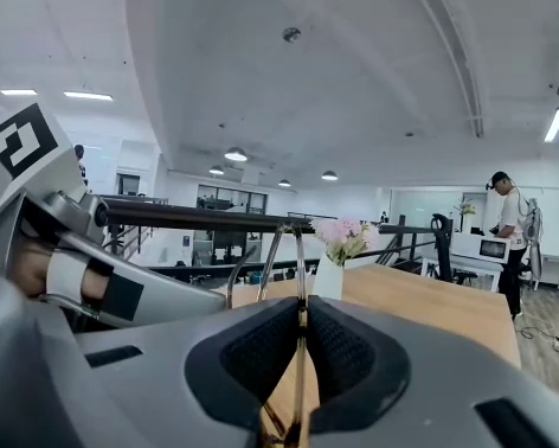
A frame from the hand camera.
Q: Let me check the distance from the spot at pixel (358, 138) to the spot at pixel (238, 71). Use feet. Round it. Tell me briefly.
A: Straight line: 11 feet.
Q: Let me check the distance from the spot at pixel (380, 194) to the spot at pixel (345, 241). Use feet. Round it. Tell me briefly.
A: Straight line: 18 feet.
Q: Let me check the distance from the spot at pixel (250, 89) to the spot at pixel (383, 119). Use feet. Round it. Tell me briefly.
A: Straight line: 9 feet.
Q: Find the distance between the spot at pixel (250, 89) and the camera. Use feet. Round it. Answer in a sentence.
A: Its depth is about 9 feet.
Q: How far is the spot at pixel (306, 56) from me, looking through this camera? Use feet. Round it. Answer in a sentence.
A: It's roughly 6 feet from the lens.
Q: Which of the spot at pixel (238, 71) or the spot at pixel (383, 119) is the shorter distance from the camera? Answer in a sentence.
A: The nearer one is the spot at pixel (238, 71).
